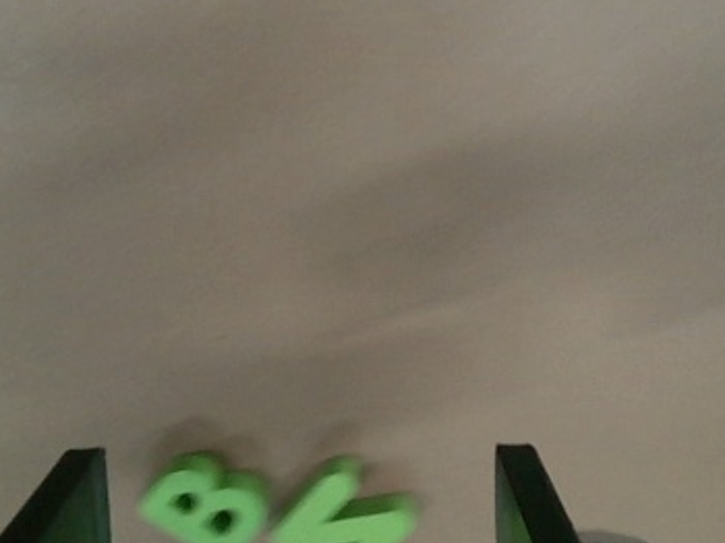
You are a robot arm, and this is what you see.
Input: Which vertical way does the arm shift, in its camera's picture, to aim straight at the green p-like letter seen at (212, 508)?
Output: down
Input: Would moving the gripper 10 cm in its pointing direction leave it still before the green p-like letter seen at (212, 508)?
Output: no
Input: how much left or right till im lined up with the green p-like letter seen at (212, 508)
[centimeters] Use signs: + is right.
Output: -2.8
